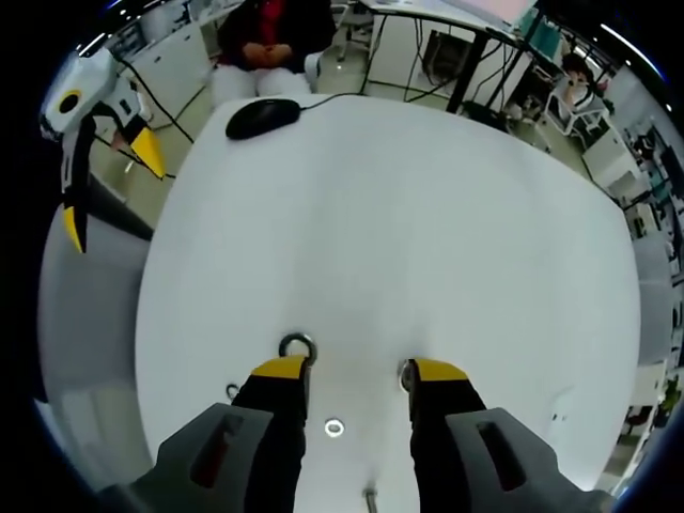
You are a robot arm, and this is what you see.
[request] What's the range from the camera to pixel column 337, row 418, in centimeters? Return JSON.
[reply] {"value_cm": 17.5}
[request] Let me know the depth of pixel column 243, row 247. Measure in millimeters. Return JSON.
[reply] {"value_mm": 217}
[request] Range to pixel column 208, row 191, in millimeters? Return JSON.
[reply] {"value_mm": 235}
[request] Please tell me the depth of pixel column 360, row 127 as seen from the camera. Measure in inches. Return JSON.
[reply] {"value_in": 10.6}
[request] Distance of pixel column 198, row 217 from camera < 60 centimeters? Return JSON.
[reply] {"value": true}
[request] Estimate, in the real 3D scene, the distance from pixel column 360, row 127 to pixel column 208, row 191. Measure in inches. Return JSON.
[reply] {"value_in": 8.5}
